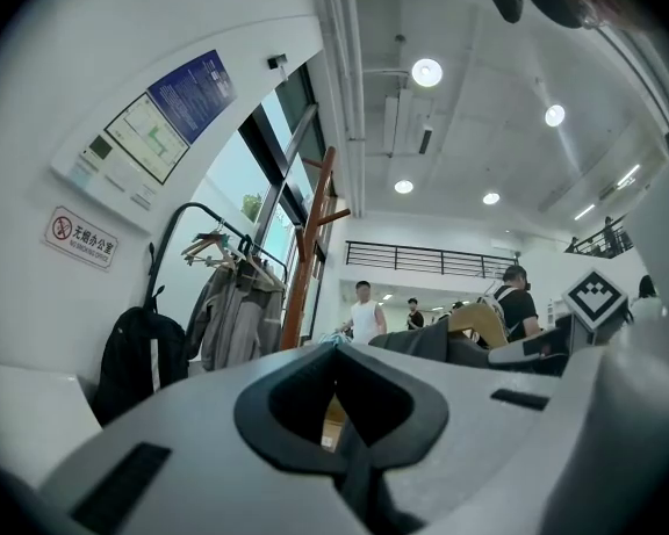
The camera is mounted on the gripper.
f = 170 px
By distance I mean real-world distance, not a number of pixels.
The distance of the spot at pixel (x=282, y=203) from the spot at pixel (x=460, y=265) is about 548 centimetres.
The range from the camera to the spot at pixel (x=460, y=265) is 487 centimetres.
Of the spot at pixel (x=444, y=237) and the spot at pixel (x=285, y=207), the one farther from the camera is the spot at pixel (x=444, y=237).
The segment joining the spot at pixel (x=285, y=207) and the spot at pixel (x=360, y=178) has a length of 305 centimetres.
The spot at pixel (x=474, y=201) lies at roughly 469 centimetres from the camera.
